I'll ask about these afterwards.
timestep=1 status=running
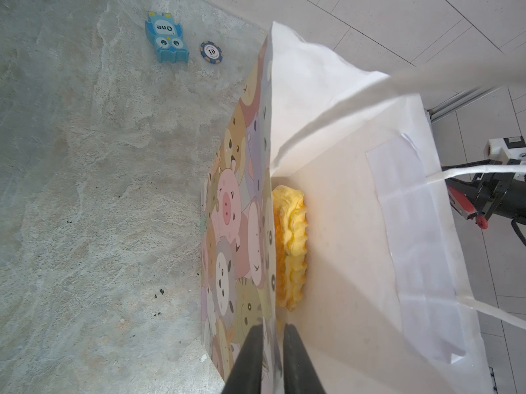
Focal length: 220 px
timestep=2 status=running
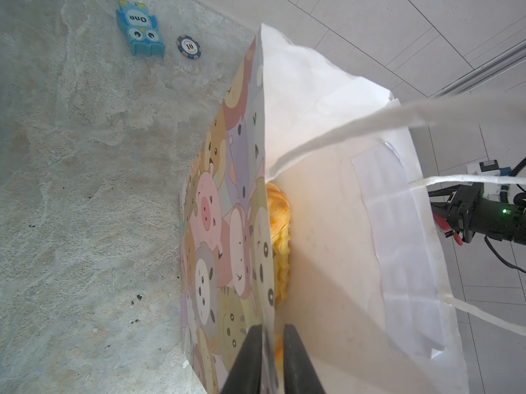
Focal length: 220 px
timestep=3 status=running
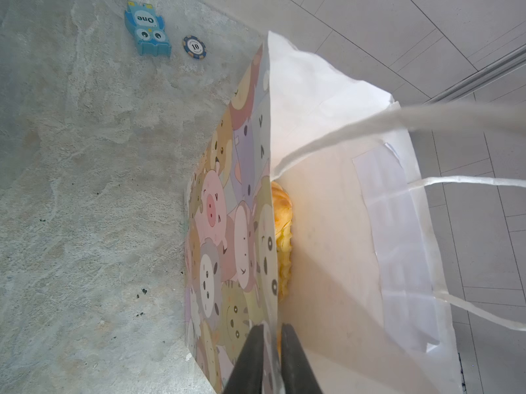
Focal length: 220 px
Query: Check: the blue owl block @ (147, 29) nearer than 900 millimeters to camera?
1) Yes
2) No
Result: 1
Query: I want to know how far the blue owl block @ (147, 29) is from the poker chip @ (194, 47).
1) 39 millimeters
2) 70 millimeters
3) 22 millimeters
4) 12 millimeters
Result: 2
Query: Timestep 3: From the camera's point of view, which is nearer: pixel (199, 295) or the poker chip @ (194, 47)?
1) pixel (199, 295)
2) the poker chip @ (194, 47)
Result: 1
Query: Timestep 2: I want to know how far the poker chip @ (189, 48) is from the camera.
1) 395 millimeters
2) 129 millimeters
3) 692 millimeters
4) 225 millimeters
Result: 1
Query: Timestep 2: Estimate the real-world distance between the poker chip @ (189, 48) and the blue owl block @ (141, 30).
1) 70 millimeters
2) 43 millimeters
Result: 1
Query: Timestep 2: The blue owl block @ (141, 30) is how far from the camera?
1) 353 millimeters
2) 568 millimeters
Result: 1
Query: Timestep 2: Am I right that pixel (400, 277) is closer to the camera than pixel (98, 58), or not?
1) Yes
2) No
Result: 1
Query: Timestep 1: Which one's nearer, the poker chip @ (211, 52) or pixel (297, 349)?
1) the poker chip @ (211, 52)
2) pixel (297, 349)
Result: 2
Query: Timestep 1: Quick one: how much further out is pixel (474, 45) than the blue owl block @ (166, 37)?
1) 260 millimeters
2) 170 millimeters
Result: 2
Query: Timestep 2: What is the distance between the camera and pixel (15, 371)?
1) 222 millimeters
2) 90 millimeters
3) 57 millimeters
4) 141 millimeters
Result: 1
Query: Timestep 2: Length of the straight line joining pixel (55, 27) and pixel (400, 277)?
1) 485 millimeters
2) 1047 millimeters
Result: 1
